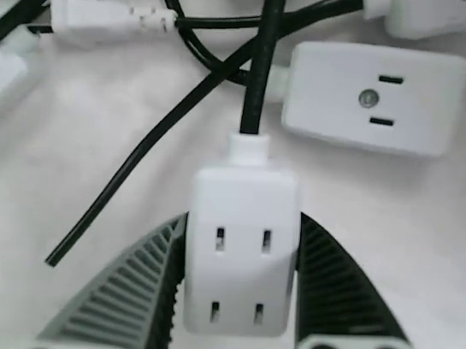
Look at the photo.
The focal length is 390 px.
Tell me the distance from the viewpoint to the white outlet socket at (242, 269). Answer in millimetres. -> 104 millimetres, roughly.
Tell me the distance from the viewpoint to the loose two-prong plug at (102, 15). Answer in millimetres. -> 129 millimetres, roughly.
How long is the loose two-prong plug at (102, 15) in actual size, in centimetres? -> I make the loose two-prong plug at (102, 15) about 3.8 centimetres.
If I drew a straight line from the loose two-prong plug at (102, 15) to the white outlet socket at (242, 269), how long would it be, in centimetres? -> Approximately 9.3 centimetres.
